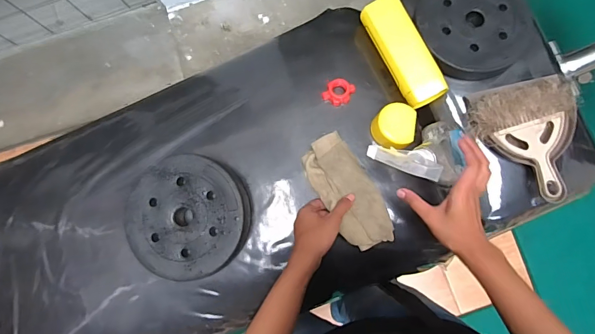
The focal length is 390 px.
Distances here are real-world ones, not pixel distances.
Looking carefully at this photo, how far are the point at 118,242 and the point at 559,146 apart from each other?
0.718m

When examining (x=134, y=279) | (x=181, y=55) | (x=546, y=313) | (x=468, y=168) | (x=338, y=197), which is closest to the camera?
(x=546, y=313)

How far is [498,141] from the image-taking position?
580mm

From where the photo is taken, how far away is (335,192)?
0.557 m

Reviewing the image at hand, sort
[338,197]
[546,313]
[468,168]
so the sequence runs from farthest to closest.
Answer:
[338,197]
[468,168]
[546,313]

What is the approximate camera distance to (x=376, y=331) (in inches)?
16.62

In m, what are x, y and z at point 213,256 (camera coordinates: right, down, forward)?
(-0.125, 0.133, 0.579)

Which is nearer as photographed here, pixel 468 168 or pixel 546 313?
pixel 546 313

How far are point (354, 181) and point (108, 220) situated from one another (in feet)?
1.364

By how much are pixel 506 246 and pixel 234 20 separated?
113.7 centimetres

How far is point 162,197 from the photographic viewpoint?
1.964 ft

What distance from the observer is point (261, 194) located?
61.2 cm

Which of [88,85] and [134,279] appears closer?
[134,279]

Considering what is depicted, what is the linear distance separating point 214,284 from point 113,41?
110.4cm

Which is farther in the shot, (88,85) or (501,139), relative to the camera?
(88,85)

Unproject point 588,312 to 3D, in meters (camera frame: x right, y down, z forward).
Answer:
(0.996, 0.497, 1.322)

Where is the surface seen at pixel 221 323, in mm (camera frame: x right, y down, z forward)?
(-124, 256, 632)

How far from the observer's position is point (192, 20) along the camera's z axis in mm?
1301

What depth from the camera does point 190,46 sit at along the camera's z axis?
1.288m

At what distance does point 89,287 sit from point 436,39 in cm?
69.8

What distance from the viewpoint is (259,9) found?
51.43 inches

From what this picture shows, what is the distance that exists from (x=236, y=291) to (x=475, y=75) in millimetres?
525

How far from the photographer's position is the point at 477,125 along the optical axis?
58.0cm
